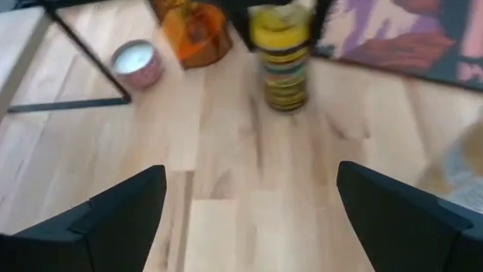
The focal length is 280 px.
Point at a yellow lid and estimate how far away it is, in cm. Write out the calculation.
Pixel: (279, 22)
Endpoints: (251, 27), (307, 27)
Size in the image = 307 - 251 = 56 px
Physical size ≈ 4.5 cm
Depth = focal length · physical size / size in the image = 280 · 4.5 / 56 = 22.5 cm
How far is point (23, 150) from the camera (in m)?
0.36
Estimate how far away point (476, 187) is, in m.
0.17
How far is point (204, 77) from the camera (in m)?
0.36
